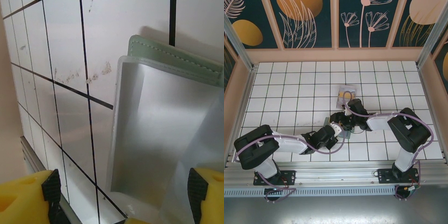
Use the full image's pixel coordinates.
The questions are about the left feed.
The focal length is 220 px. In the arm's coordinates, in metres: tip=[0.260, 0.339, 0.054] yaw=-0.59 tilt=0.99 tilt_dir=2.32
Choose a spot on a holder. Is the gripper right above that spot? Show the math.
Holder: at (174, 58)
Spot straight below the gripper: (182, 154)
Offset right in the picture ~ -0.007 m
Offset up in the picture ~ 0.050 m
Picture right, in the arm's axes = (cos(yaw), sin(yaw)) = (cos(-0.59), sin(-0.59)) = (0.831, -0.556)
Picture up, in the arm's axes = (-sin(yaw), cos(yaw)) = (0.556, 0.831)
Move = offset right * picture right + offset up * picture up = -0.007 * (0.831, -0.556) + 0.050 * (0.556, 0.831) = (0.022, 0.045) m
Goal = tip + move = (0.260, 0.339) + (0.022, 0.045) = (0.282, 0.384) m
Length of the move = sqrt(0.022**2 + 0.045**2) = 0.050 m
Lined up (within 0.02 m)? 0.050 >= 0.02, so no
